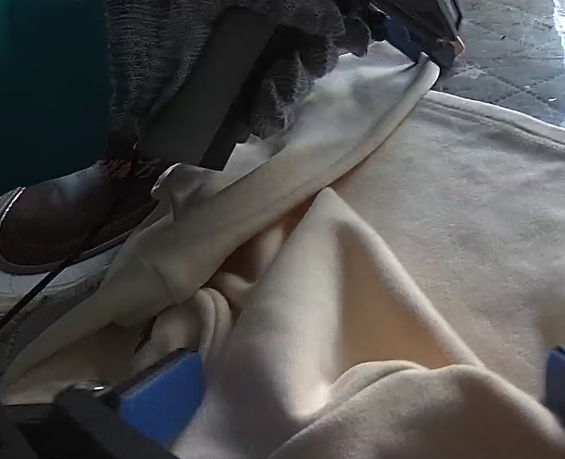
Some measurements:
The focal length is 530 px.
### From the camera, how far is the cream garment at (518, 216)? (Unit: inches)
~8.2 in

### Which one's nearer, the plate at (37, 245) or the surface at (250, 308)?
the surface at (250, 308)

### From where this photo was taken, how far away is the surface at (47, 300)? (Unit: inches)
~11.5 in

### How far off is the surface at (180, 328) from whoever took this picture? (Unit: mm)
~208 mm

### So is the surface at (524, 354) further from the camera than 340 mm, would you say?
no

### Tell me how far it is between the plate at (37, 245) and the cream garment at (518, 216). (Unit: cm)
~31.6 cm

